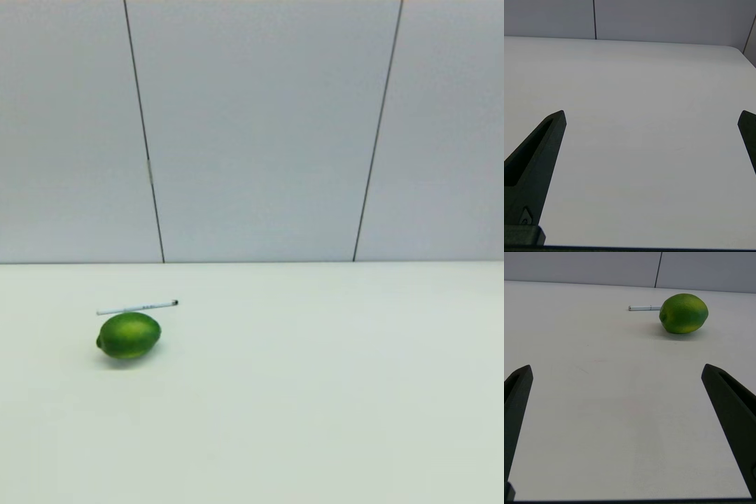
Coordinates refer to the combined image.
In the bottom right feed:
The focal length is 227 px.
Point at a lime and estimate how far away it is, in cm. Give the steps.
Position in the image: (683, 313)
Endpoints: (662, 323), (705, 303)
Apparent span = √((705 − 662)² + (323 − 303)²) = 47 px
Real span ≈ 7.6 cm
Distance = focal length × real span / apparent span = 227 × 7.6 / 47 = 36.7 cm
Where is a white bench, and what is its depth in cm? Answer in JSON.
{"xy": [571, 367], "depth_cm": 32.0}
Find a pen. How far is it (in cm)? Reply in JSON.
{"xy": [643, 308], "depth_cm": 48.0}
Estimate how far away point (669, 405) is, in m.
0.273
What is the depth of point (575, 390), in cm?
28.5
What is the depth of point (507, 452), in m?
0.082
